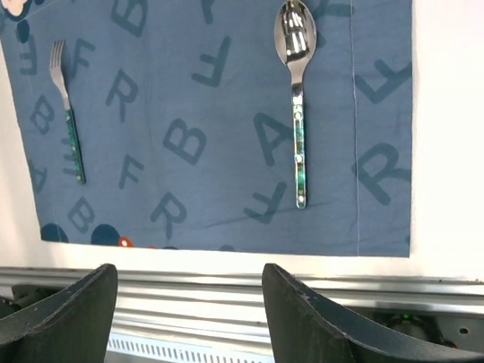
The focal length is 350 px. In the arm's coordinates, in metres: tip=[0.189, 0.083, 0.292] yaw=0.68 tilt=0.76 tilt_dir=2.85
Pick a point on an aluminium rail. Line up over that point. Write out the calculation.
Aluminium rail: at (224, 287)
Spot straight below the gripper: (312, 177)
Offset right in the picture ≈ -0.106 m
Offset up in the picture ≈ -0.163 m
Picture right, in the arm's axes = (cos(yaw), sin(yaw)) = (cos(0.68), sin(0.68)) = (0.778, 0.629)
Picture up, in the arm's axes = (-sin(yaw), cos(yaw)) = (-0.629, 0.778)
Move = offset right · picture right + offset up · picture up = -0.106 · (0.778, 0.629) + (-0.163) · (-0.629, 0.778) = (0.020, -0.193) m
New position = tip + move = (0.189, 0.083) + (0.020, -0.193) = (0.209, -0.110) m
Distance to move = √(0.020² + (-0.193)²) = 0.194 m
Already lined up (within 0.02 m)? 0.194 ≥ 0.02, so no
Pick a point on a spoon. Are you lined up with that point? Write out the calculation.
Spoon: at (298, 99)
Spot straight below the gripper: (312, 177)
Offset right in the picture ≈ -0.022 m
Offset up in the picture ≈ 0.083 m
Picture right, in the arm's axes = (cos(yaw), sin(yaw)) = (cos(0.68), sin(0.68)) = (0.778, 0.629)
Picture up, in the arm's axes = (-sin(yaw), cos(yaw)) = (-0.629, 0.778)
Move = offset right · picture right + offset up · picture up = -0.022 · (0.778, 0.629) + 0.083 · (-0.629, 0.778) = (-0.069, 0.051) m
New position = tip + move = (0.189, 0.083) + (-0.069, 0.051) = (0.120, 0.134) m
Distance to move = √((-0.069)² + 0.051²) = 0.086 m
Lined up (within 0.02 m)? 0.086 ≥ 0.02, so no
